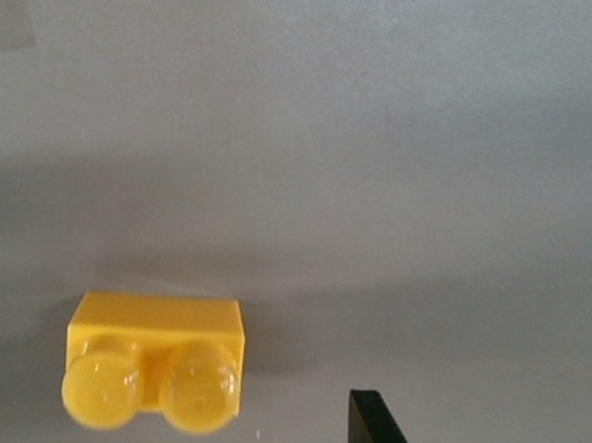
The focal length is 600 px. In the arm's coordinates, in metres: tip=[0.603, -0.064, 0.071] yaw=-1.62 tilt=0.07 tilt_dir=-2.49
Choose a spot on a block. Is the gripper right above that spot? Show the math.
Block: pixel (141, 353)
Where the gripper would land: (178, 340)
Gap right in the image ≈ -0.013 m
Gap up in the image ≈ -0.004 m
Image right, in the arm's axes = (cos(yaw), sin(yaw)) = (cos(-1.62), sin(-1.62)) = (-0.049, -0.999)
Image up, in the arm's axes = (-sin(yaw), cos(yaw)) = (0.999, -0.049)
Move = gap right · image right + gap up · image up = -0.013 · (-0.049, -0.999) + (-0.004) · (0.999, -0.049) = (-0.003, 0.013) m
New position = tip + move = (0.603, -0.064) + (-0.003, 0.013) = (0.600, -0.051) m
Length of the move = √((-0.003)² + 0.013²) = 0.013 m
Lined up (within 0.02 m)? 0.013 < 0.02, so yes
